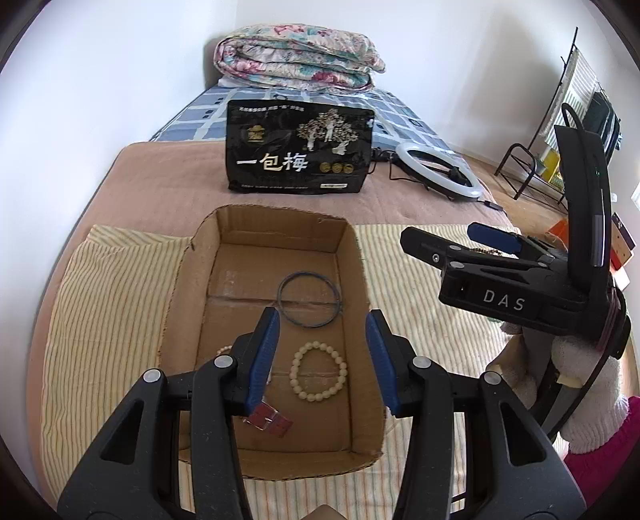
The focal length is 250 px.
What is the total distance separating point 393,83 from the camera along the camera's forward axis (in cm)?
129.2

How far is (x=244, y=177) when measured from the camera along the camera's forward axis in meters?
0.363

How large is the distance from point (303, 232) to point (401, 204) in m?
0.236

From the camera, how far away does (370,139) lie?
374 mm

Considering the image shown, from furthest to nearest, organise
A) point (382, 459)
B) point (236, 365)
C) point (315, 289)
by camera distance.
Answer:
point (315, 289) > point (382, 459) > point (236, 365)

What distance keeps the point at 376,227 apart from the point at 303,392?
264 millimetres

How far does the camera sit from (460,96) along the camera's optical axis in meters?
1.325

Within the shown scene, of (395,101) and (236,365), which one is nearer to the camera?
(236,365)

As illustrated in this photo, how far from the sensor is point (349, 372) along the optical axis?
0.737ft

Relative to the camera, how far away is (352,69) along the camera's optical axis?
2.782 feet

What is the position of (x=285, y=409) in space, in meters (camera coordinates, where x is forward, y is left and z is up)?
(0.194, 0.032, -0.146)

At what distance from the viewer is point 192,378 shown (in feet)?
0.214

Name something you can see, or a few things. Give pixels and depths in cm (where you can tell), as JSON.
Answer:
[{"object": "cardboard box", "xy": [356, 256], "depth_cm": 25.8}, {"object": "pearl strand", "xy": [224, 350]}, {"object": "thin dark ring", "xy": [309, 294]}, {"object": "cream bead bracelet", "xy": [319, 376]}, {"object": "red strap", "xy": [268, 420], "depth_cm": 14.4}]

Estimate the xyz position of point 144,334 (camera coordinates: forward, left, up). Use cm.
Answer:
(20.6, 19.1, -8.8)

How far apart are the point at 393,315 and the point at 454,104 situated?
72.43 inches

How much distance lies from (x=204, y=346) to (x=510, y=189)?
2.205 metres

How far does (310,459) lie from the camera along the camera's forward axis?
15.9cm

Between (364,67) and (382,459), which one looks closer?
(382,459)
